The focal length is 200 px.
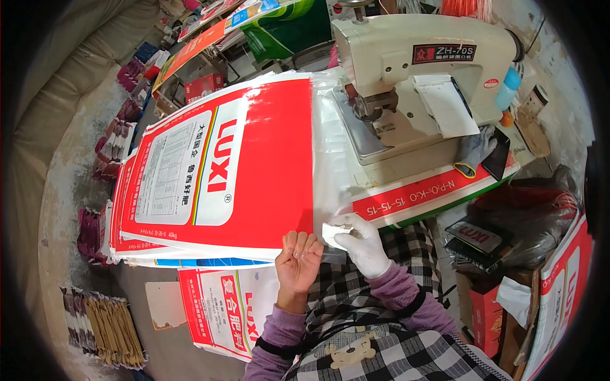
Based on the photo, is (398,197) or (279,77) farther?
(279,77)

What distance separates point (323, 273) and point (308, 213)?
0.626ft

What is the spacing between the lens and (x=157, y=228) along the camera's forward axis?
536 millimetres

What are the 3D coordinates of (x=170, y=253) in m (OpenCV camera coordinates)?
(-0.423, 0.199, 0.502)

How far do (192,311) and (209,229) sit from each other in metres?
0.89

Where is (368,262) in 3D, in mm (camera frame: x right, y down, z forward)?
(110, 119, 297)

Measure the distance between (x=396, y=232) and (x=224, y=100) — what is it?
710 millimetres

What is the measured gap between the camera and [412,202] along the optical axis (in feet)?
1.30

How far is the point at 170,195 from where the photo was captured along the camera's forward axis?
553 mm

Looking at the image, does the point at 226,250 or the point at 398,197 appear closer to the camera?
the point at 398,197

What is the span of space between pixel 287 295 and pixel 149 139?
0.94 meters

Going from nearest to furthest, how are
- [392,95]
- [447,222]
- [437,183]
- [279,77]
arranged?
[392,95], [437,183], [279,77], [447,222]

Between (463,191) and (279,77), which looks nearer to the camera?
(463,191)

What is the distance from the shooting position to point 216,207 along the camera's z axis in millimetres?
476

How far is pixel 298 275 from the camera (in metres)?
0.34

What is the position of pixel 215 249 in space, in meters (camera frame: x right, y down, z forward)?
(-0.229, 0.155, 0.466)

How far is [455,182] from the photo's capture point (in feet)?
1.21

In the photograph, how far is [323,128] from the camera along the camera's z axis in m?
0.52

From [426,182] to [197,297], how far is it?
124.2 centimetres

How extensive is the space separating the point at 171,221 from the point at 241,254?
277 millimetres

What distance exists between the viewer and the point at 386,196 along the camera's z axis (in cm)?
42.4

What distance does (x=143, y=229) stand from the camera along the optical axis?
0.57m

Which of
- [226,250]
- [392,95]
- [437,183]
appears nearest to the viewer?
[392,95]
